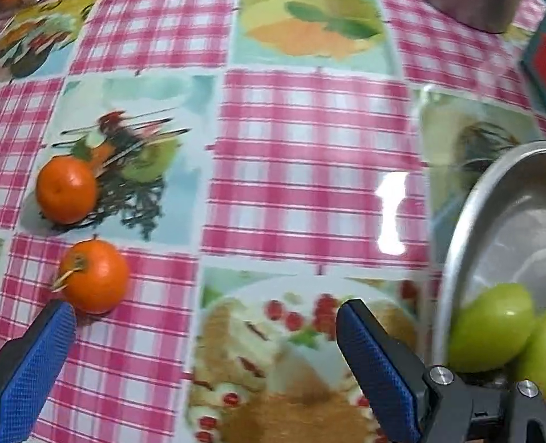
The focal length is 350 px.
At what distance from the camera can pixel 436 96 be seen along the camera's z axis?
20.9cm

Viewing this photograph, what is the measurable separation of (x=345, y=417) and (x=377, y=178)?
0.126m

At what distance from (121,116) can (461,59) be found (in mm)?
254

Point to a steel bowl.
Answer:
(508,181)

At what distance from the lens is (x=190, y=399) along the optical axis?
0.492 feet

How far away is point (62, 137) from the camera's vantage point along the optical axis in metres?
0.195

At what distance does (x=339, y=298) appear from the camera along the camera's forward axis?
0.168 meters

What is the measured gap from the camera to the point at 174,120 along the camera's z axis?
198mm

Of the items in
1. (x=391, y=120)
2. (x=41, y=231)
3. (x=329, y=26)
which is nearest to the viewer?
(x=41, y=231)

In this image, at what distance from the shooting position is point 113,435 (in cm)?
14.0

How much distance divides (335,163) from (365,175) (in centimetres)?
1.8

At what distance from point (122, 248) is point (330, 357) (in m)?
0.120

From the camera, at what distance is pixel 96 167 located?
0.188m

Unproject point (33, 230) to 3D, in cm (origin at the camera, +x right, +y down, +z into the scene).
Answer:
(-14.2, 0.7, 17.4)

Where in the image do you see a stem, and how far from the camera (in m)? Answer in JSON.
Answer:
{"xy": [63, 279], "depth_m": 0.135}

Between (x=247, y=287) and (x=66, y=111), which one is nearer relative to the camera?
(x=247, y=287)

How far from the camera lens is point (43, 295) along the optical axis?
16.2 centimetres

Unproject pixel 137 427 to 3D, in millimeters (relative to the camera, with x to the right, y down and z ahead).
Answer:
(-62, 104, 143)

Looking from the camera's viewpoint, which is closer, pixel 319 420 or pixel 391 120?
pixel 319 420
